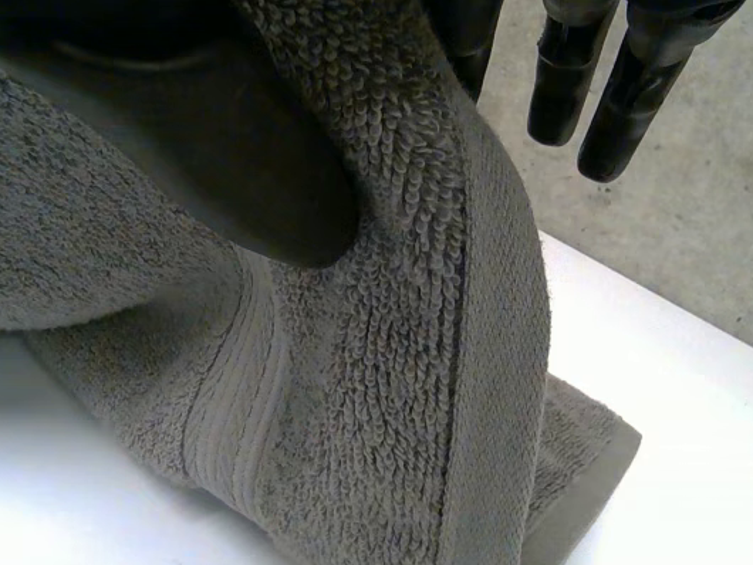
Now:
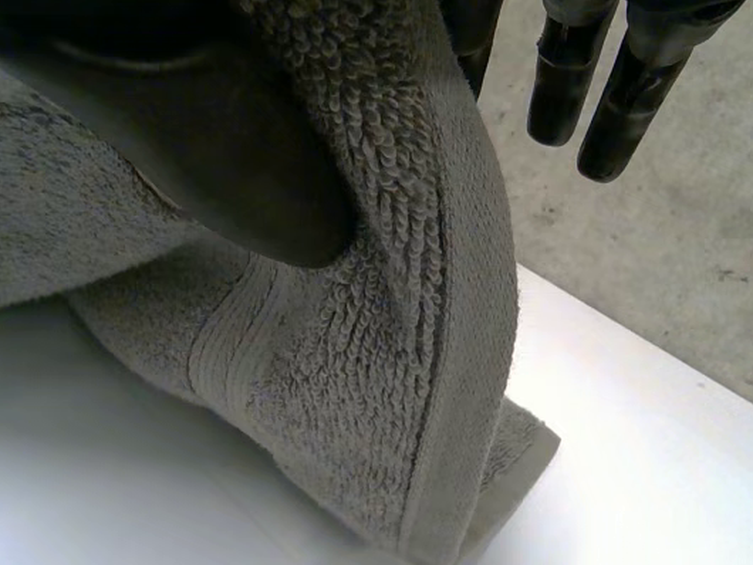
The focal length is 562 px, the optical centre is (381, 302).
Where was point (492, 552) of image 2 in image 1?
[577, 563]
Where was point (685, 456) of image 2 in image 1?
out of view
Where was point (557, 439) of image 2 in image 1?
[638, 436]
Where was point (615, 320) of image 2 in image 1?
[681, 306]
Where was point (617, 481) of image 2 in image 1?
[704, 482]
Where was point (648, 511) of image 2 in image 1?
[743, 516]
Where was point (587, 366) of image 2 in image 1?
[657, 356]
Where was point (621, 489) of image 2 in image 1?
[710, 490]
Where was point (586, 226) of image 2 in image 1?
[647, 206]
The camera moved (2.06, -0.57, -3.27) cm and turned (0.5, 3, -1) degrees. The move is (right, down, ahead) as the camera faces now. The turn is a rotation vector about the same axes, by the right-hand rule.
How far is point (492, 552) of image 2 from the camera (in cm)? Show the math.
Same point in image 1: (577, 563)
Lens distortion: small
Without the rotation = (577, 563) rotated by (-0.5, -3, 1) degrees = (541, 568)
Parallax in x = 541 − 492 = 49 px
Pixels from centre = 541 − 381 = 160 px
Depth = (focal length × move right − pixels from centre × move ahead) ÷ parallax = (562 × 2.06 − 160 × (-3.27)) ÷ 49 = (1157.72 − (-523.2)) ÷ 49 = 1680.92 ÷ 49 = 34.3 cm
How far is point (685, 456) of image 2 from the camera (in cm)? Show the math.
Same point in image 1: out of view, so can't triangulate
Estimated depth ≈ 47.8 cm
